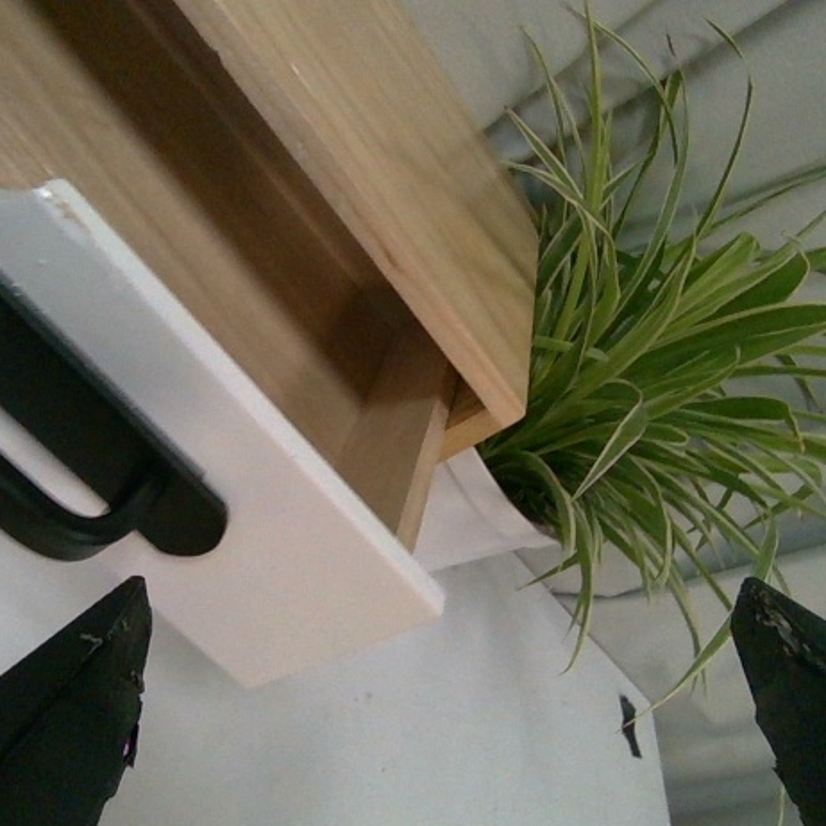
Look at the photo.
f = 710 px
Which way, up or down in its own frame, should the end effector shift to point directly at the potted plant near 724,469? Down
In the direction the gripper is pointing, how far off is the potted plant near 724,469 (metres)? 0.292m
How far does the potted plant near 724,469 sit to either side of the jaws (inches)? Right 8.2in
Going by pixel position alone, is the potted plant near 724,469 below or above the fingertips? Above
